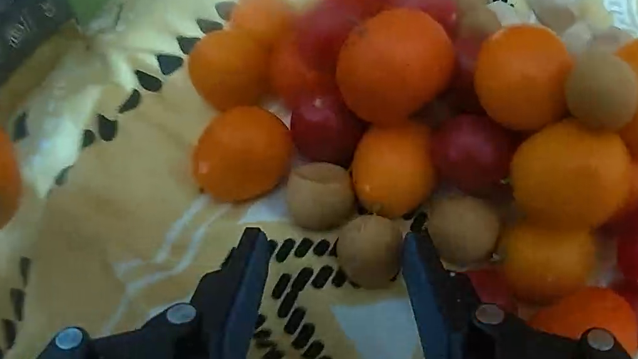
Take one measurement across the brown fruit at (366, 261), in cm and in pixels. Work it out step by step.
Actual size ~ 2.4 cm
Endpoints: (363, 287), (372, 214)
Apparent size = sqrt((372 - 363)**2 + (287 - 214)**2) = 74 px
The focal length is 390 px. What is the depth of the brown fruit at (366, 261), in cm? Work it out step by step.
Distance from the camera = focal length * actual size / apparent size = 390 * 2.4 / 74 = 12.6 cm
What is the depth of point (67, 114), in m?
0.173
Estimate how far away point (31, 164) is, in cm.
16.3
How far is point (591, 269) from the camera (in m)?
0.099
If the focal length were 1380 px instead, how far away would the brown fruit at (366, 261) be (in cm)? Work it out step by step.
Distance from the camera = focal length * actual size / apparent size = 1380 * 2.4 / 74 = 44.8 cm
